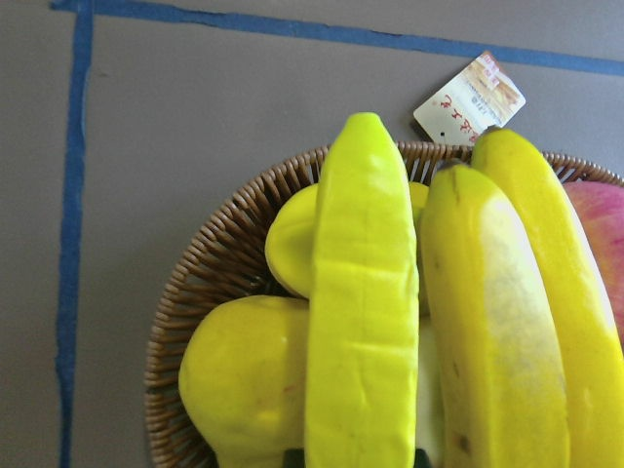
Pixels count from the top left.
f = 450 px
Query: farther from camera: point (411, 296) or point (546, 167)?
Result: Point (546, 167) is the more distant one.
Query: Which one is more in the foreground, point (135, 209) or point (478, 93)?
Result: I'd say point (135, 209).
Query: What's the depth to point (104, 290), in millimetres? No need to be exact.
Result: It's 236 mm away.
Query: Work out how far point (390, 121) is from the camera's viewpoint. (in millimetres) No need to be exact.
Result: Roughly 272 mm.
